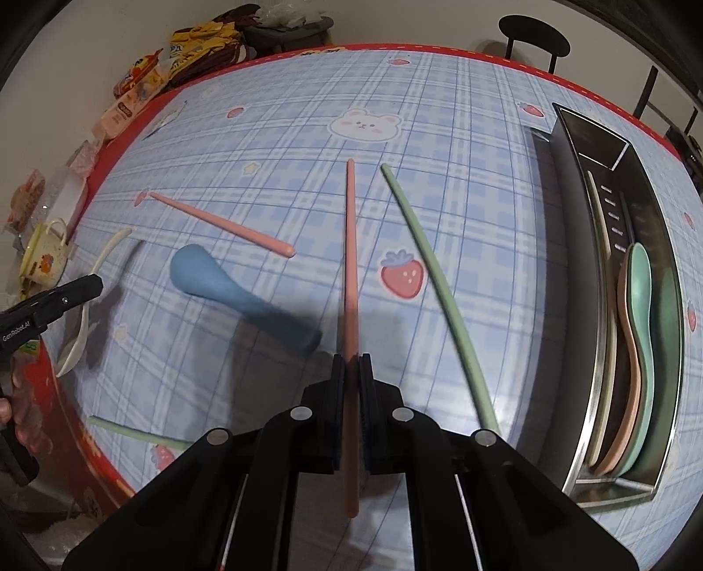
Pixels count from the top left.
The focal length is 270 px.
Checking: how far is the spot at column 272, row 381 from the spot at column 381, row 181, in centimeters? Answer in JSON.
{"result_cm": 14.9}
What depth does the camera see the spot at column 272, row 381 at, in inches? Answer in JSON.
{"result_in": 5.6}
